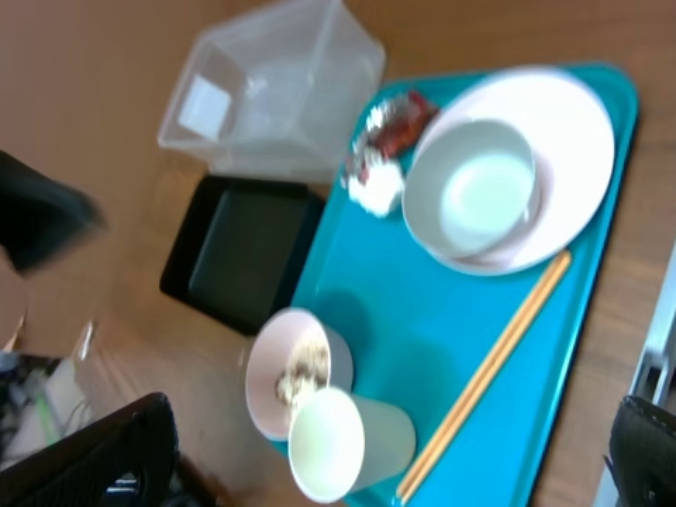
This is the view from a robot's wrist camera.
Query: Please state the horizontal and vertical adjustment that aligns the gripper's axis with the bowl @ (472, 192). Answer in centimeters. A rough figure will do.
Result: right by 7 centimeters, then down by 5 centimeters
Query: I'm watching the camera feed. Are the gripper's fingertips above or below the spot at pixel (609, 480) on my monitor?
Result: above
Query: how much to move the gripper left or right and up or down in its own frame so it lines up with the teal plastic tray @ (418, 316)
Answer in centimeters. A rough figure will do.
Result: right by 2 centimeters, then down by 16 centimeters
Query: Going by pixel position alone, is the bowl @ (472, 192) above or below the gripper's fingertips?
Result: above
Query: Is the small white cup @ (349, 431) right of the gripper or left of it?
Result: left
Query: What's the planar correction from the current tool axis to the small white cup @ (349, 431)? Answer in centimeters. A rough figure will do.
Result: left by 3 centimeters, then down by 19 centimeters
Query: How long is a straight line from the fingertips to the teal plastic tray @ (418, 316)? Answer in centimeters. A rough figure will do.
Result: 33 centimeters
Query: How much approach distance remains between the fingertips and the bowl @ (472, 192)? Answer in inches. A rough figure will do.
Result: 13 inches
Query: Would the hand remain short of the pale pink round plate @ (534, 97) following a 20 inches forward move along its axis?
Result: no
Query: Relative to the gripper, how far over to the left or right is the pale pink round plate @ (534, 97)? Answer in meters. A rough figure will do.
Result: right by 0.12 meters
